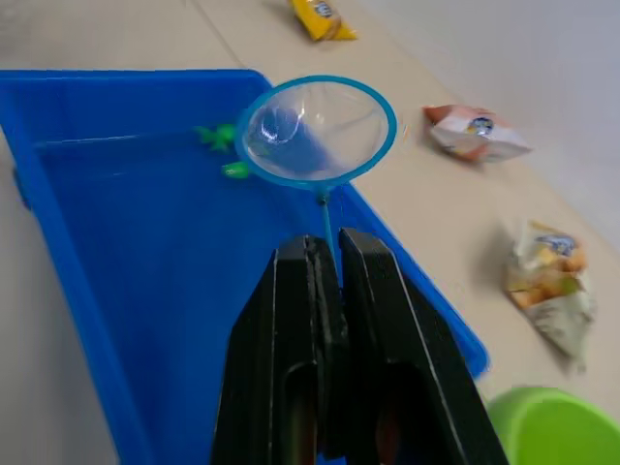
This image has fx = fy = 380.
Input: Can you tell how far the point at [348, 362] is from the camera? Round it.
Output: about 6 cm
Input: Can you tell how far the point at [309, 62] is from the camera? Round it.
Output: about 51 cm
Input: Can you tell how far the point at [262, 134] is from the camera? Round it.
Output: about 19 cm
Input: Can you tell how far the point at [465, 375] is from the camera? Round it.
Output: about 6 cm
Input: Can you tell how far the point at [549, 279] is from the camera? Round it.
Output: about 35 cm
